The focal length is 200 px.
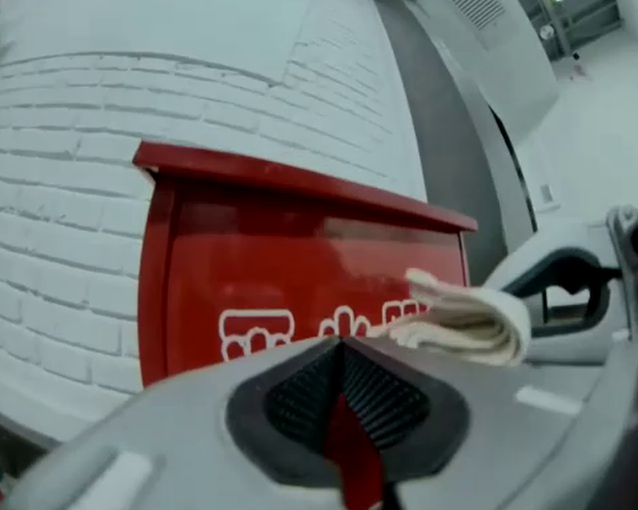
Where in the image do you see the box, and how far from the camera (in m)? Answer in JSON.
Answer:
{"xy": [271, 273], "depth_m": 0.133}

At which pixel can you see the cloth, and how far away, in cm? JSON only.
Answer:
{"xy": [469, 318], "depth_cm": 8.0}

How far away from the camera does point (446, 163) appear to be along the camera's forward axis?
47.3cm

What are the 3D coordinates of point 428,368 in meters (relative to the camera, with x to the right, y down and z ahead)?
(0.039, 0.042, 0.063)

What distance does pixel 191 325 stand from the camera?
0.108m

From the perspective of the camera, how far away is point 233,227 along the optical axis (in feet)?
0.419

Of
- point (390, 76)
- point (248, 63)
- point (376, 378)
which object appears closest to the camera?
point (376, 378)

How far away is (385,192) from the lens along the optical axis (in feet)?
0.549

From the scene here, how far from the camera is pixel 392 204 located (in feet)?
0.553

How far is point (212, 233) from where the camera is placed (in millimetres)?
122

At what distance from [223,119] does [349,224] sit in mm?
402

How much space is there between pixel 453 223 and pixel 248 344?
0.246 metres

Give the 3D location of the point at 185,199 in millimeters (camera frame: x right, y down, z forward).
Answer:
(-89, -36, 118)

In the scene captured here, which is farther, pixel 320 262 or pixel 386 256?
pixel 386 256

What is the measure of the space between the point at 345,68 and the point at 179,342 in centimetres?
85.8

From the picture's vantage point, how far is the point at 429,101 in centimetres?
51.3

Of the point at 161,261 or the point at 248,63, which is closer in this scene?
the point at 161,261

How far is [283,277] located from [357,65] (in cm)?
88.1

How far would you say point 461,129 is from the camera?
1.383 feet
